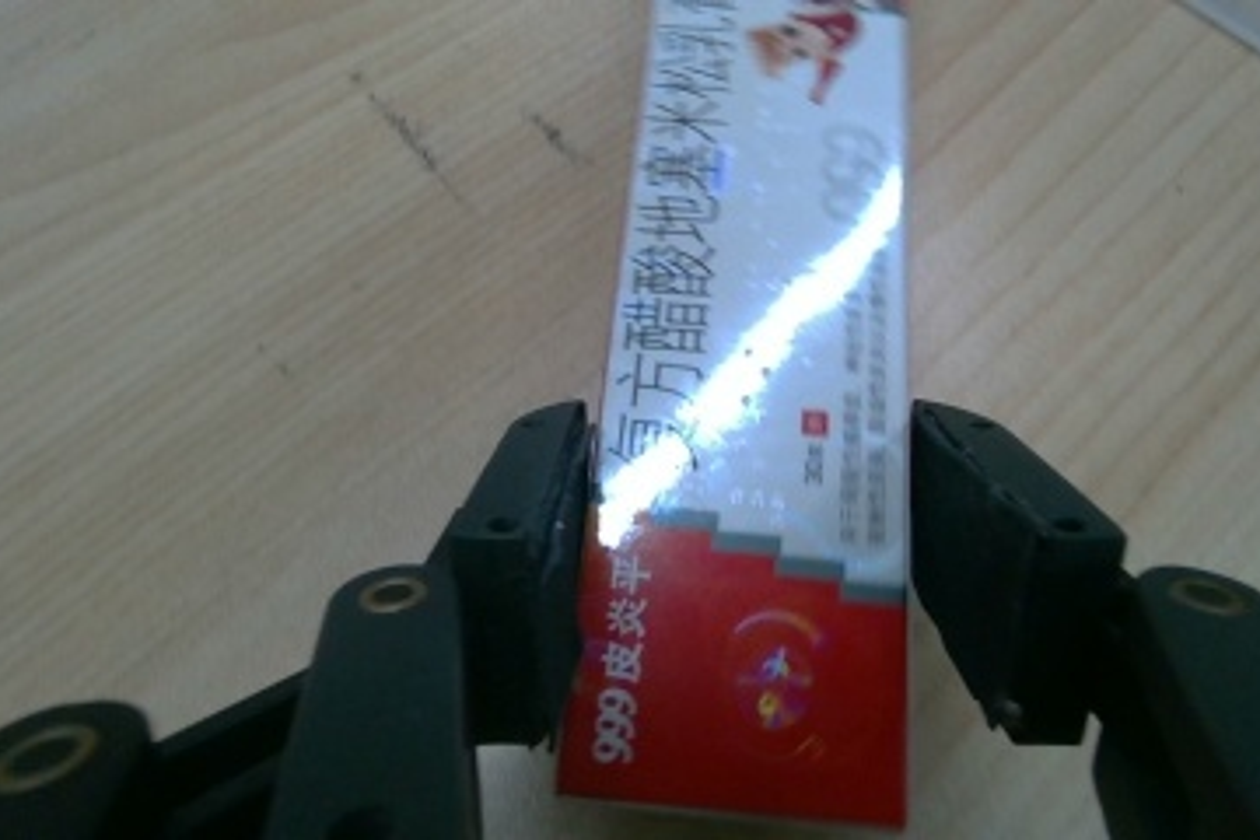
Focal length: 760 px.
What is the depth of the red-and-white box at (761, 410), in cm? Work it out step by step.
Actual size ~ 3.7 cm
Edges: (605, 405), (909, 415)
Apparent size = sqrt((909 - 605)**2 + (415 - 405)**2) = 304 px
Distance = focal length * actual size / apparent size = 760 * 3.7 / 304 = 9.2 cm
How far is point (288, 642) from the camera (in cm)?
11.2
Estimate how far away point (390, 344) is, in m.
0.127
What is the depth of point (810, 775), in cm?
7.9
